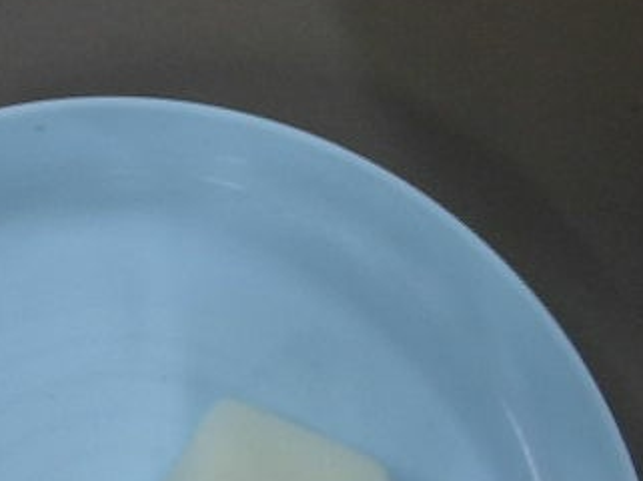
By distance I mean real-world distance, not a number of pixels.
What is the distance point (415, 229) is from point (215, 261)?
37 millimetres

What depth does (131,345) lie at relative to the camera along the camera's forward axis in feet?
0.557

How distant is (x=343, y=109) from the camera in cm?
18.0

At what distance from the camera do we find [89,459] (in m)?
0.168

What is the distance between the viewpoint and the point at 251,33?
0.587 feet

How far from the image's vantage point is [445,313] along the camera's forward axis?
16.8cm

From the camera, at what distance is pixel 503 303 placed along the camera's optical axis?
162 millimetres

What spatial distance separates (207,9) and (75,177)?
4.2 cm

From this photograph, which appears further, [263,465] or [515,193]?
[515,193]

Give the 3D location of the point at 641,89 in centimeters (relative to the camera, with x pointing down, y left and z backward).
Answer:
(-2.9, -6.2, -18.6)

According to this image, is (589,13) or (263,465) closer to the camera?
(263,465)

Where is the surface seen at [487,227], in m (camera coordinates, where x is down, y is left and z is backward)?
(-0.003, -0.032, -0.182)

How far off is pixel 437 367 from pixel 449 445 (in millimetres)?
15

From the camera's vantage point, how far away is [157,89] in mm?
177

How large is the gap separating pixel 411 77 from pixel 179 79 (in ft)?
0.147

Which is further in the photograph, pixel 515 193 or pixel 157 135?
pixel 515 193

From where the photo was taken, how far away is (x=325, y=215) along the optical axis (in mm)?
167

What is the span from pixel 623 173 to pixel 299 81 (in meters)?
0.065

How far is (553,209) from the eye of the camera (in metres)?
0.183

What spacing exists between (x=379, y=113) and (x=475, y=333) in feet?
0.151

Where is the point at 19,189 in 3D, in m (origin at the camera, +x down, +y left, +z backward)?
(-0.009, 0.054, -0.163)
